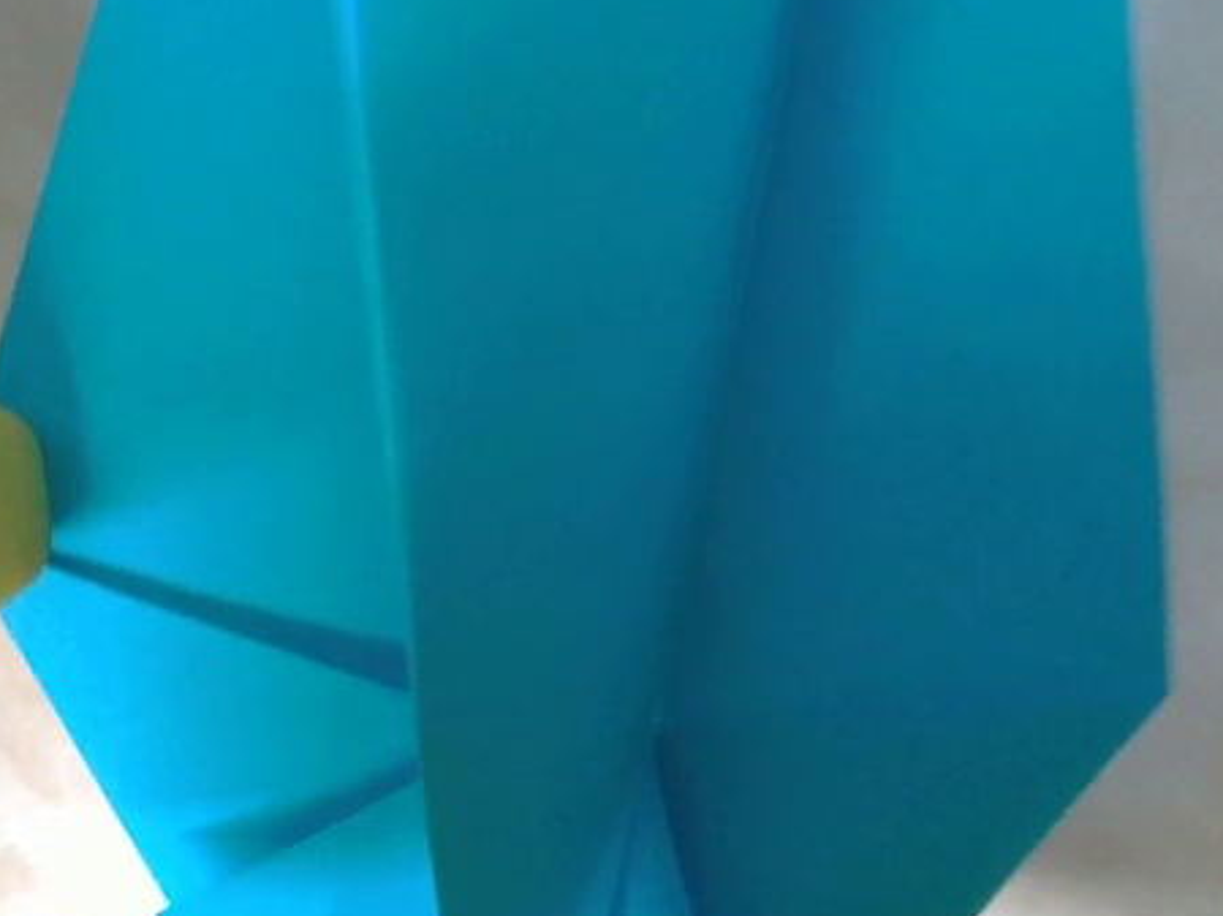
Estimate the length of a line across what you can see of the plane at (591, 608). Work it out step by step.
True span ≈ 12.7 cm
Edge pixels: (12, 608), (1164, 608)
Span in pixels = 1164 - 12 = 1152 px
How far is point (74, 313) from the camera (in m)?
0.120
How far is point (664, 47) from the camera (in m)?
0.099
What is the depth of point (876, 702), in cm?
10.7
